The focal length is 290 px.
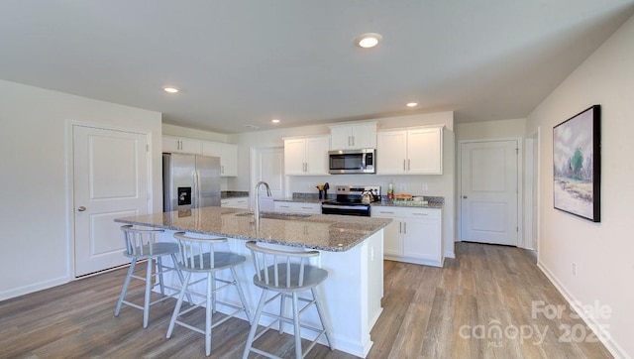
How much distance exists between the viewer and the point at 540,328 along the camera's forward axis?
2383 millimetres

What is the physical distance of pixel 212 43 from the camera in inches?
82.5

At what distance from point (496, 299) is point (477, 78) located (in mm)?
2188

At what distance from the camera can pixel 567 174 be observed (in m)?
2.78

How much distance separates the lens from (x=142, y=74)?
8.89 feet

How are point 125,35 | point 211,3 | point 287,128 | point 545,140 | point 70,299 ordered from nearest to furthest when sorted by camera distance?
point 211,3, point 125,35, point 70,299, point 545,140, point 287,128

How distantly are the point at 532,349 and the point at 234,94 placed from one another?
3574 millimetres

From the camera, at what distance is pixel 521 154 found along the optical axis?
16.0ft

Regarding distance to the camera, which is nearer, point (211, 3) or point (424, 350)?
point (211, 3)

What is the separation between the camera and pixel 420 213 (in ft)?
13.1

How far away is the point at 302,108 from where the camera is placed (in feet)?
13.3

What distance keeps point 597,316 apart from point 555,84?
7.30 ft

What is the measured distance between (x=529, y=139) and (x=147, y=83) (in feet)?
18.1

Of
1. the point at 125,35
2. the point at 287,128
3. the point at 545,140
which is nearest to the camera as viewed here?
the point at 125,35

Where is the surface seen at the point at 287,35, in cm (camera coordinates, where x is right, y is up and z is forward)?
(-20, 98, 199)

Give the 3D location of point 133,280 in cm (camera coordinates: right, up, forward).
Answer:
(-217, -119, 345)

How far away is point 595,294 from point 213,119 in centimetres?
500

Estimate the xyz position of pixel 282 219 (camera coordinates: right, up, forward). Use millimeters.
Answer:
(-337, -395, 2871)

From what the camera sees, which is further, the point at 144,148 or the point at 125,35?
the point at 144,148

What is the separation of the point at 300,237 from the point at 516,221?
4.64 meters

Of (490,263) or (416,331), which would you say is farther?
(490,263)

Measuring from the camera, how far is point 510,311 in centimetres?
266

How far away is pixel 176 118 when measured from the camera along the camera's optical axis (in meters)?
4.68
